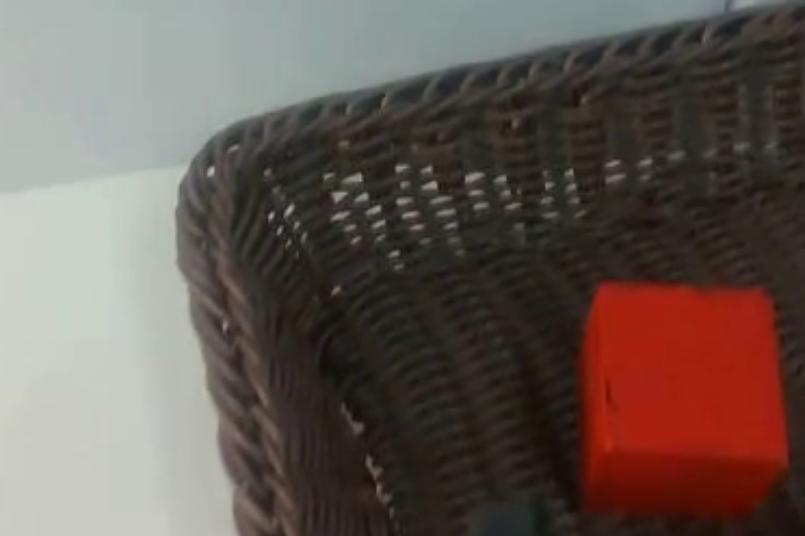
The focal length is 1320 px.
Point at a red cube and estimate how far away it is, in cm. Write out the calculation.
Location: (682, 403)
Opposite edges: (683, 286), (683, 515)
Size in the image = 515 − 286 = 229 px
Real size ≈ 6.2 cm
Distance from the camera = focal length × real size / size in the image = 1320 × 6.2 / 229 = 35.7 cm
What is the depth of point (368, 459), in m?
0.393
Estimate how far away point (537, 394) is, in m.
0.406
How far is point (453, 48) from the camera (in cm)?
45.6
